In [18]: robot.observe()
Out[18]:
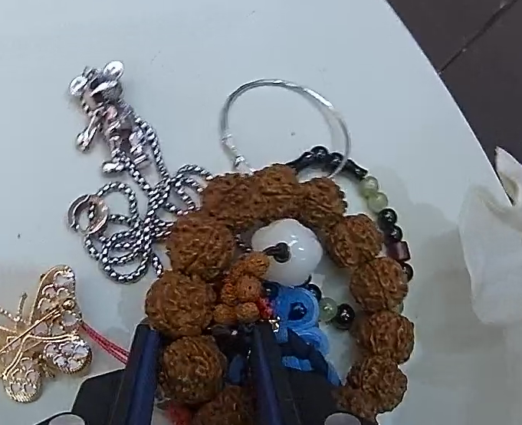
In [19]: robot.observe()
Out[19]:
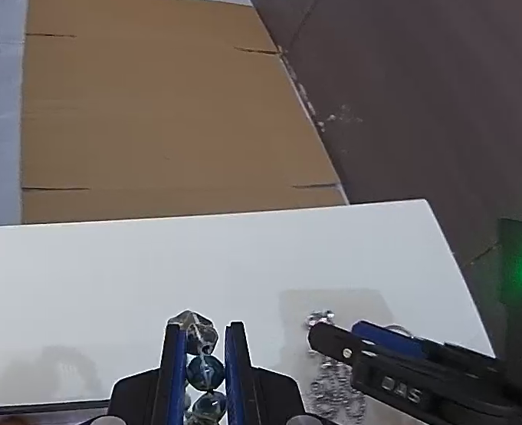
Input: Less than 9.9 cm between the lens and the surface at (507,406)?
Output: No.
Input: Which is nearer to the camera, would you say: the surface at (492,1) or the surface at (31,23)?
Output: The surface at (492,1).
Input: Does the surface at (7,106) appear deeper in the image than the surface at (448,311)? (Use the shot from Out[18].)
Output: No.
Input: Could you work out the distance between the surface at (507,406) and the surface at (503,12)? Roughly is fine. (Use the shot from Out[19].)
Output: Approximately 74 cm.
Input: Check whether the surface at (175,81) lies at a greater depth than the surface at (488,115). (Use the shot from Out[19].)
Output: Yes.
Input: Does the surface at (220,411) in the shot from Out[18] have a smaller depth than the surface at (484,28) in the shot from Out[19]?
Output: Yes.
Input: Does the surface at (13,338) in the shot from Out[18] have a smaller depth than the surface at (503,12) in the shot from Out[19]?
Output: Yes.
